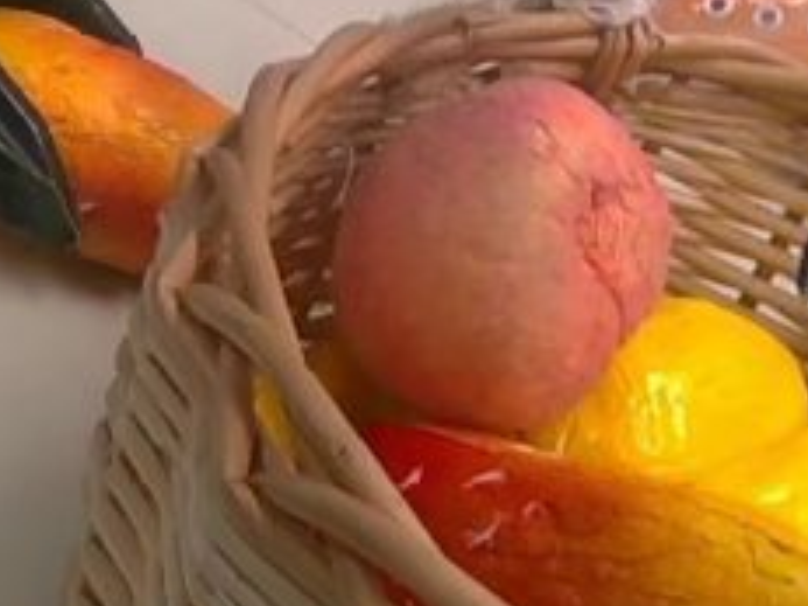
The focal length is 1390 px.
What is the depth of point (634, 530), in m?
0.20
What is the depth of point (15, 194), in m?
0.31
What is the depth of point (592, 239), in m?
0.24
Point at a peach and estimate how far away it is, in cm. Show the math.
Location: (501, 246)
Opposite edges: (376, 380), (625, 129)
Size in the image = √((625 − 376)² + (380 − 129)²) = 354 px
Actual size ≈ 6.3 cm
Depth = focal length × actual size / size in the image = 1390 × 6.3 / 354 = 24.7 cm
